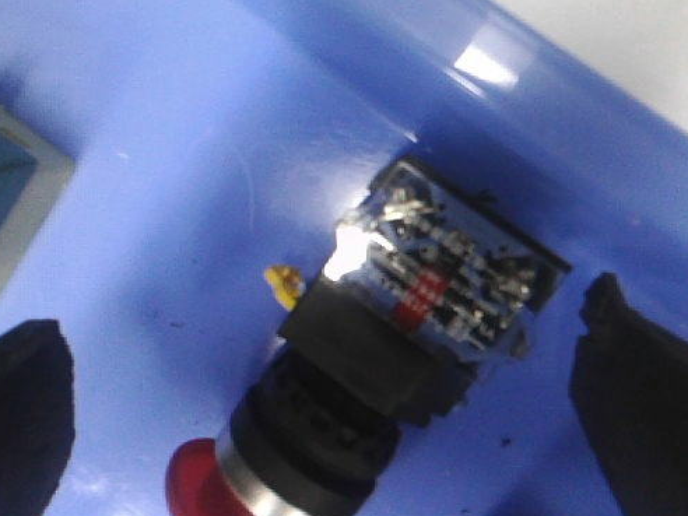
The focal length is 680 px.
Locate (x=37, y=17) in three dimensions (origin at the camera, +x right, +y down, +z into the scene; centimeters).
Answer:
(-7.0, -5.5, 15.2)

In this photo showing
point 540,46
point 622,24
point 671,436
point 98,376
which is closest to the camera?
point 671,436

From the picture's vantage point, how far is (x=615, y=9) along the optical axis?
5.52 inches

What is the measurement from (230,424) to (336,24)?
0.260 feet

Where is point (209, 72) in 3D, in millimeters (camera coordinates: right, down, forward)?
(-30, -42, 150)

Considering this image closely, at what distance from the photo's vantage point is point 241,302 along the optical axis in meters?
0.16

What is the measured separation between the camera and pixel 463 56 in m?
0.12

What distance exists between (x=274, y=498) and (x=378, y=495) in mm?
41

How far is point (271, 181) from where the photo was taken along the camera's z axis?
6.00 inches

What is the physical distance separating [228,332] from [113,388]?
34 mm

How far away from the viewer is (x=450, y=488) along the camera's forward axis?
0.15m

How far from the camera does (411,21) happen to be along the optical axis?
0.12 m

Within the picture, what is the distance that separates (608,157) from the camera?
0.12 metres

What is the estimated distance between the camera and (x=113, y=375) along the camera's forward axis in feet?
0.55

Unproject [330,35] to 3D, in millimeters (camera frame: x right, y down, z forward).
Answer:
(-3, -44, 132)

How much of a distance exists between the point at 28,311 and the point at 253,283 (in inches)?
2.23

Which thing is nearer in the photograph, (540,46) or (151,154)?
(540,46)

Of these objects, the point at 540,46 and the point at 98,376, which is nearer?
the point at 540,46

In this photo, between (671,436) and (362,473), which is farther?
(362,473)

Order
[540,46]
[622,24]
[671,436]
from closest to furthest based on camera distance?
[671,436] < [540,46] < [622,24]

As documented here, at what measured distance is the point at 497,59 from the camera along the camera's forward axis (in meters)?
0.12

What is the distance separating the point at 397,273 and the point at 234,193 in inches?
2.08

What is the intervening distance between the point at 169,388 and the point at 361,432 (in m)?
0.06
